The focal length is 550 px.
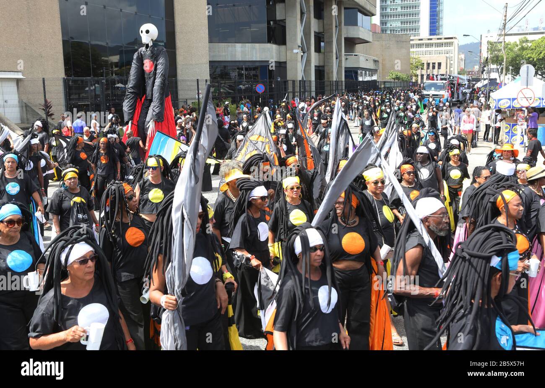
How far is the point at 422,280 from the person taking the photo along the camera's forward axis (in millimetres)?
4262

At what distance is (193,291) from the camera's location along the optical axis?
407cm

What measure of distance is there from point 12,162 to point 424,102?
140 feet

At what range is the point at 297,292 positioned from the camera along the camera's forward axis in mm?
3605

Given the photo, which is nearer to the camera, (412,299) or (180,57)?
(412,299)

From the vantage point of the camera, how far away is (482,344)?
10.5 ft

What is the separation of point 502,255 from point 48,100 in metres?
20.8

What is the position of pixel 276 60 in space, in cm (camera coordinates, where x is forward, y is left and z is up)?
(4797, -38, 1153)

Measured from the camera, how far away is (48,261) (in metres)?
3.59

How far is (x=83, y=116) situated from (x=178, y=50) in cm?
1270

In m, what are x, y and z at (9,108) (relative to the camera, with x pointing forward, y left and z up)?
(20.23, 9.61, 3.10)

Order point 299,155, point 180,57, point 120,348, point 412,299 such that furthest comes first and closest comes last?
point 180,57
point 299,155
point 412,299
point 120,348

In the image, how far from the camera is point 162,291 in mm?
4082

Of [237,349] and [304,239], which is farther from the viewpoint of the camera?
[237,349]

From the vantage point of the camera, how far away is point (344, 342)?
371 centimetres

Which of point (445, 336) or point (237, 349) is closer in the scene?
point (237, 349)

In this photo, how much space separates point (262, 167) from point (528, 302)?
408cm

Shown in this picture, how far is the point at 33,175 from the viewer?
31.2ft

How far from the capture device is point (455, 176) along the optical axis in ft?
29.6

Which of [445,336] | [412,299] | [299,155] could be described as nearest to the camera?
[412,299]

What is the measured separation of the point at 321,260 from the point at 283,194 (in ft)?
7.44

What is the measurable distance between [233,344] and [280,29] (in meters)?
46.4

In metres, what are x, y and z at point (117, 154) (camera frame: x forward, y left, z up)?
(10.74, 3.00, 0.76)
